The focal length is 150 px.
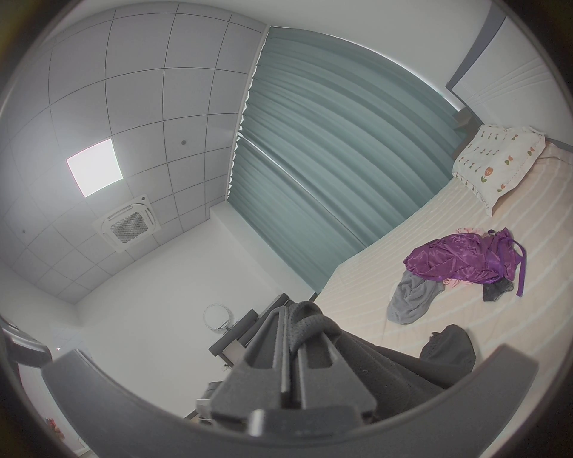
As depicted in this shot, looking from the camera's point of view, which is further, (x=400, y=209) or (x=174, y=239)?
(x=174, y=239)

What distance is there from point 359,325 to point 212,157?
281.3 cm

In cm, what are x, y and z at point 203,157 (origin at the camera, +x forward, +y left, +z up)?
(213.0, 131.0, 113.2)

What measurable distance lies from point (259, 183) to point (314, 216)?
1082 millimetres

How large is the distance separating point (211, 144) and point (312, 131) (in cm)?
155.3

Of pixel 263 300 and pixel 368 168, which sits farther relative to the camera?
pixel 263 300

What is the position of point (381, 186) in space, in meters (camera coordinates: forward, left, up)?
(1.387, -0.971, 0.434)

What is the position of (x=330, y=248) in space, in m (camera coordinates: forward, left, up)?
(2.216, -0.651, -0.279)

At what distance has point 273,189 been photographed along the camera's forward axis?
237.4 centimetres

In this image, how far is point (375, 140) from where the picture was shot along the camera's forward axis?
47.78 inches

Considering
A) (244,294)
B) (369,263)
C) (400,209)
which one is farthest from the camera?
(244,294)

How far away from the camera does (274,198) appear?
2.451 m

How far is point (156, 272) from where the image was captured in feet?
7.862

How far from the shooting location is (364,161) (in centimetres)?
137.9

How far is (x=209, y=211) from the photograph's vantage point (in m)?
3.256

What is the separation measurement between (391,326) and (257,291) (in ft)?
9.190

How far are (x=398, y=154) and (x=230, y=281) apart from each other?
10.613 feet

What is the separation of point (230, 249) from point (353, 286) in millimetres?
2762

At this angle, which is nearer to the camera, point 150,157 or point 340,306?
point 340,306

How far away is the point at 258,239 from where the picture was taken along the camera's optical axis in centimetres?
322.1

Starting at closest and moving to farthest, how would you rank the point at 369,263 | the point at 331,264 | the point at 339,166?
the point at 369,263, the point at 339,166, the point at 331,264

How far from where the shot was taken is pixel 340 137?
140.0 cm

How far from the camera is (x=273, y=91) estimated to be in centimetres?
152.8
